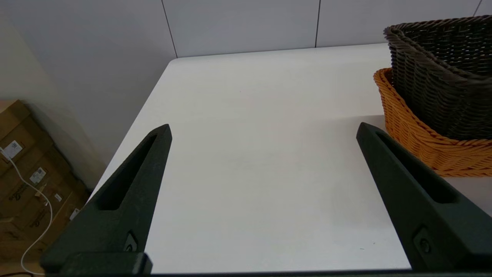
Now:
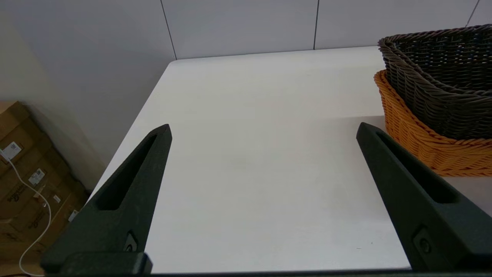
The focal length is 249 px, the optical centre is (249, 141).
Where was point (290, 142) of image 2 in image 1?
[290, 142]
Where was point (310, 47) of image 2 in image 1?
[312, 45]
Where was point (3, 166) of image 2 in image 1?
[4, 165]
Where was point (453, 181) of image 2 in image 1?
[454, 181]
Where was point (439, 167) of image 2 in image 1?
[440, 168]
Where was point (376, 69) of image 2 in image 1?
[376, 68]
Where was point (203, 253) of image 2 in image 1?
[204, 254]
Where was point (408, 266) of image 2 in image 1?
[408, 266]
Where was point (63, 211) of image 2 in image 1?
[64, 209]
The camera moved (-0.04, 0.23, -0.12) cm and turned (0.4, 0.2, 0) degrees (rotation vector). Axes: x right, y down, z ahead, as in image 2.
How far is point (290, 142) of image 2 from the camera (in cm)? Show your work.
Match in image 1: (290, 142)
Lens distortion: small
Corrected for the turn = (290, 142) rotated by (-0.4, -0.2, 0) degrees = (289, 144)
Parallax in y = 144 − 142 = 2 px, too small to triangulate
Depth by eye ≈ 42.2 cm
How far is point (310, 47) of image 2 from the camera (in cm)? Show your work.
Match in image 1: (312, 45)
Lens distortion: small
Corrected for the turn = (312, 45) rotated by (-0.4, -0.2, 0) degrees = (311, 47)
Parallax in x = 311 − 310 = 1 px, too small to triangulate
Depth by eye ≈ 72.1 cm
